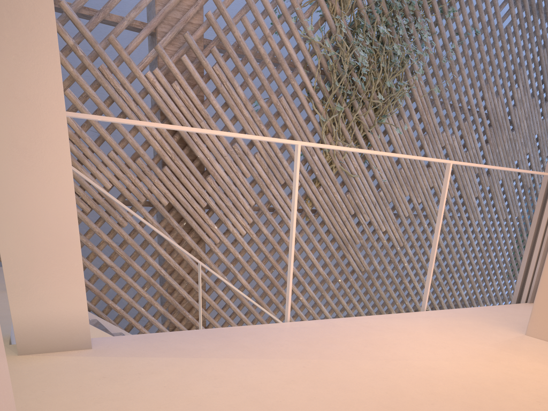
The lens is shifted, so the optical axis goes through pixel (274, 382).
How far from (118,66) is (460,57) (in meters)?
2.42

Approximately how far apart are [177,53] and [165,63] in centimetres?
12

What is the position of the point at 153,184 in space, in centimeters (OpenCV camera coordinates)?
(-64, -104, 232)

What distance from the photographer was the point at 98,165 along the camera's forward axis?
2096 mm

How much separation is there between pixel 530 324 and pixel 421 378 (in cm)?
60

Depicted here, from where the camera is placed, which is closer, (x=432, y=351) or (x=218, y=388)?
(x=218, y=388)

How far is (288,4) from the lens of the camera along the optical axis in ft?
12.0

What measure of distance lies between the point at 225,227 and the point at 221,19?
1.55 m

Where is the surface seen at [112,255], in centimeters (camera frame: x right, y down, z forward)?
(-85, -67, 233)

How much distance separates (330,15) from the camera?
2477 millimetres

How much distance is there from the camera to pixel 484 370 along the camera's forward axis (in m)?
1.01

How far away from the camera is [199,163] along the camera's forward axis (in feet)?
7.93

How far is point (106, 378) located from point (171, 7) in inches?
85.4

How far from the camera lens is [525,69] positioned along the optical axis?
11.5ft

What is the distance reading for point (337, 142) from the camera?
2755 millimetres

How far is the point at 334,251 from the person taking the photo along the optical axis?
305cm

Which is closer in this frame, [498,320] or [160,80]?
[498,320]

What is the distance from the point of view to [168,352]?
102cm

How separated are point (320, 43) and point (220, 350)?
2.35m

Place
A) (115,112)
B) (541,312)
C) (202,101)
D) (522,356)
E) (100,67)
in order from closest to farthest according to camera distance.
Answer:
(522,356)
(541,312)
(100,67)
(202,101)
(115,112)

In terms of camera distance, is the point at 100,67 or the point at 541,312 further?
the point at 100,67

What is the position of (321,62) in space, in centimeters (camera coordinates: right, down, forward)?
(28, -185, 255)

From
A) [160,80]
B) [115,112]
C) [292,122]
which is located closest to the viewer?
[160,80]
